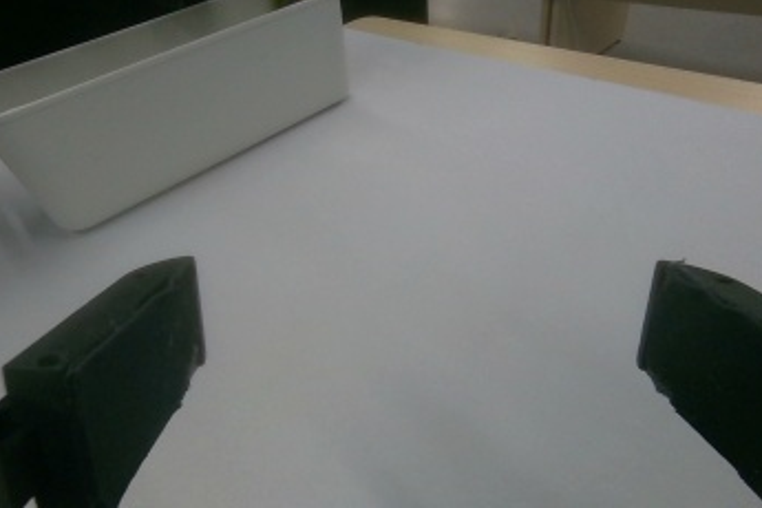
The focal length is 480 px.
Q1. What depth would a depth sensor at the camera report for the long white bin? Use cm.
A1. 31.3cm

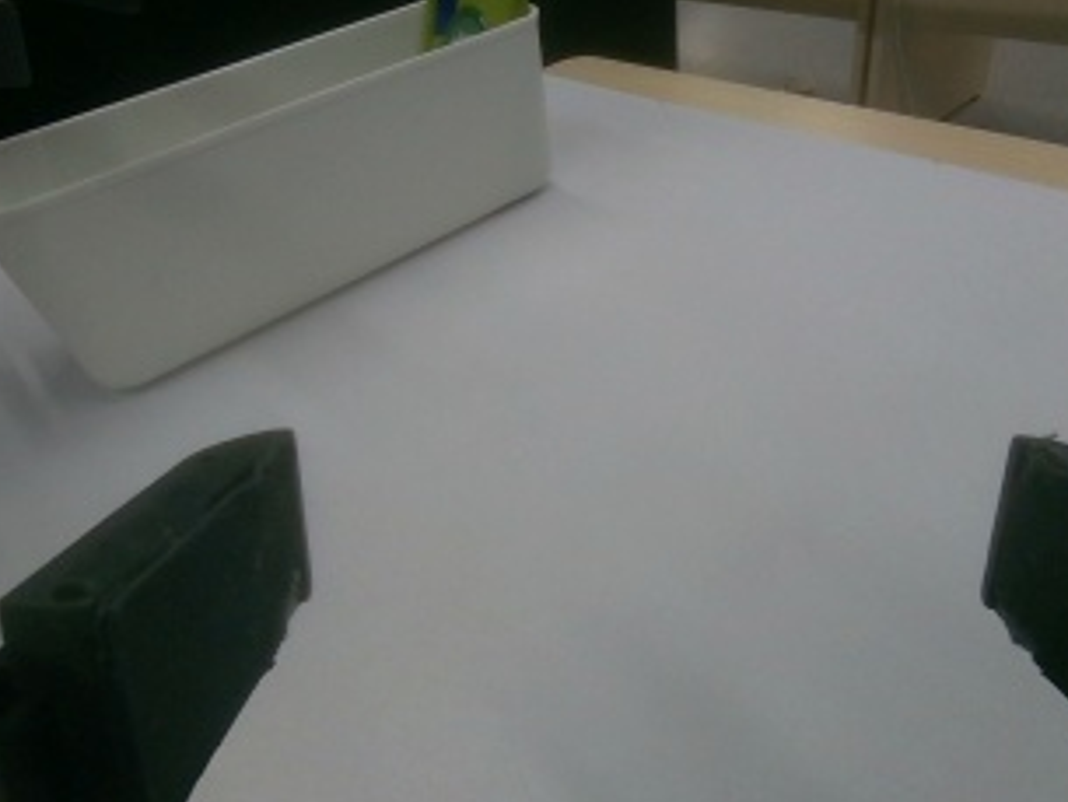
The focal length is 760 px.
Q2. What depth would a depth sensor at the camera report for the white bin? Use cm.
A2. 32.2cm

